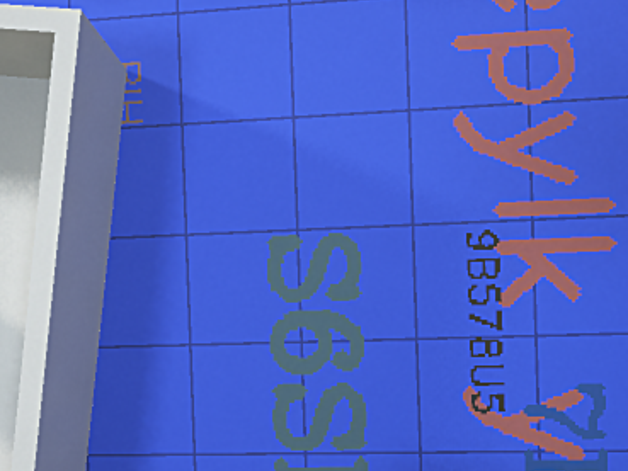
Prompt: Any idea how far the surface at (484, 414) is from the surface at (579, 381) in mm? A rough figure will do.
Response: Approx. 23 mm.

Prompt: The surface at (228, 298) is how far from the camera in mm? A rough figure will do.
Response: Approx. 177 mm.

Prompt: Tell me how far into the scene the surface at (579, 381) sits, measured from the camera. (Unit: mm) A rough figure will do.
Response: Approx. 180 mm.

Prompt: Is the surface at (555, 82) in excess of 230 mm from the lens? (yes/no)
Response: No.

Prompt: In three-dimensional space, how far apart are the surface at (516, 211) and the surface at (228, 298) in mm? A rough figure will do.
Response: Approx. 72 mm.

Prompt: Could you estimate how far the surface at (586, 276) is from the camera in mm? A rough figure will do.
Response: Approx. 181 mm.

